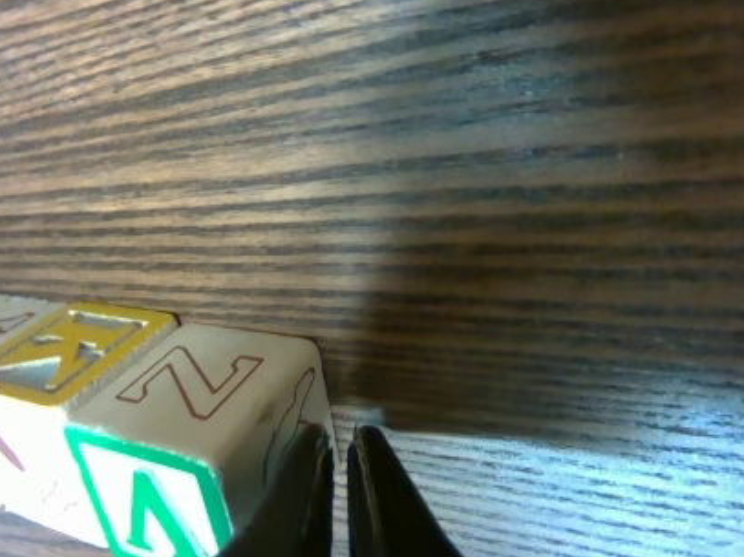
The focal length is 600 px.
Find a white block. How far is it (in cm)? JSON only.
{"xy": [181, 433], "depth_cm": 8.2}
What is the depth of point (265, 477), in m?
0.088
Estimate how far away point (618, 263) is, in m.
0.074
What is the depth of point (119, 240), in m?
0.113
